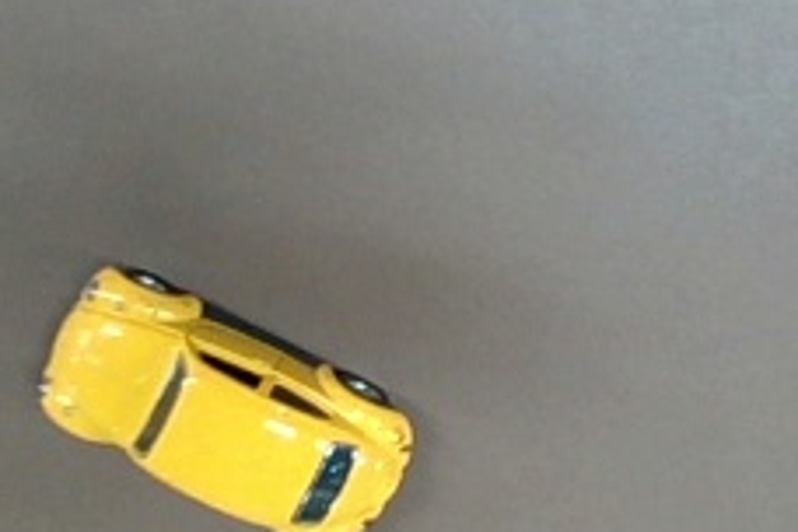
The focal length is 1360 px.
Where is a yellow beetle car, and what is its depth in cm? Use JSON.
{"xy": [232, 414], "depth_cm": 36.6}
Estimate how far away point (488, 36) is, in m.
0.393
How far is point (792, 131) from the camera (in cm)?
39.6
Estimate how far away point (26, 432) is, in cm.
40.2
